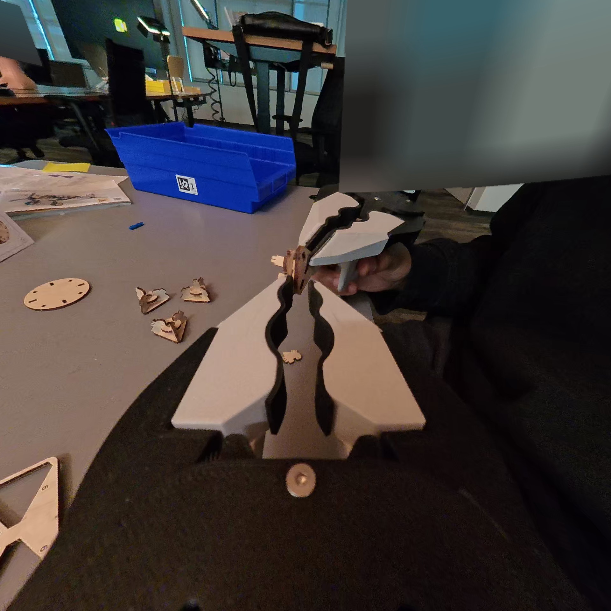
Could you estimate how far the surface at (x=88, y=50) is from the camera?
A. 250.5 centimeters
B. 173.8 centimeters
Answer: A
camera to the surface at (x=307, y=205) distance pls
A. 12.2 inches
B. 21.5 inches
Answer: B
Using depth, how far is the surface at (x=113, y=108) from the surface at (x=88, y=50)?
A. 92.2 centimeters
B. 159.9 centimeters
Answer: B
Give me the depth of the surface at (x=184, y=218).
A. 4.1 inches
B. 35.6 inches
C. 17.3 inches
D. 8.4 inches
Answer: C
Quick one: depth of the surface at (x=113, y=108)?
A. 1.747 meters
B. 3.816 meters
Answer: A
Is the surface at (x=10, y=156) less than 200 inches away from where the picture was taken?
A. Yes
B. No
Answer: A
